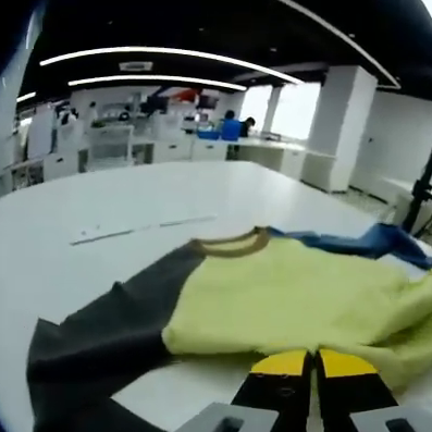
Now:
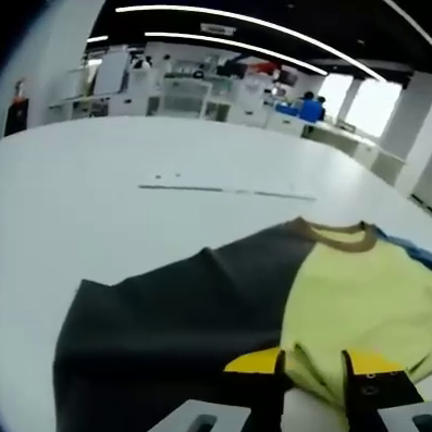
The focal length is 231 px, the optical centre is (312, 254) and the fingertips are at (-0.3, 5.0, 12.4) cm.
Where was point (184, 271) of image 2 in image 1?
[104, 302]
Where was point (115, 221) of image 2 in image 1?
[56, 276]
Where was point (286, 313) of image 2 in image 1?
[174, 318]
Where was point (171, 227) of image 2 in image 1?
[95, 272]
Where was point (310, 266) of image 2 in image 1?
[197, 277]
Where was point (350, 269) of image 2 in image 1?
[240, 271]
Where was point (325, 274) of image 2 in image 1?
[214, 281]
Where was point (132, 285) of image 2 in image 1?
[71, 319]
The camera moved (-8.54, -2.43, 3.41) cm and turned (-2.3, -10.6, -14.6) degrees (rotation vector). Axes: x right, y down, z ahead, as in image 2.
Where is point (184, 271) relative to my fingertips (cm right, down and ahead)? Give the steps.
Match in image 1: (104, 302)
Lens distortion: too large to triangulate
Depth by eye ≈ 16.9 cm
Right of the camera ≈ -10.6 cm
Down from the camera ≈ 1.4 cm
From the fingertips = (right, down, depth) - fingertips = (-10.6, 1.4, 16.9) - (-0.3, 5.0, 12.4) = (-10.3, -3.6, 4.5) cm
Between the fingers? no
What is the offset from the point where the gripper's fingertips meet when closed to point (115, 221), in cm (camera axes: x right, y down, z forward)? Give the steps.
Match in image 1: (56, 276)
Lens distortion: too large to triangulate
Depth by eye ≈ 17.5 cm
Right of the camera ≈ -20.7 cm
Down from the camera ≈ -3.5 cm
From the fingertips = (right, down, depth) - fingertips = (-20.7, -3.5, 17.5) - (-0.3, 5.0, 12.4) = (-20.4, -8.5, 5.1) cm
Between the fingers? no
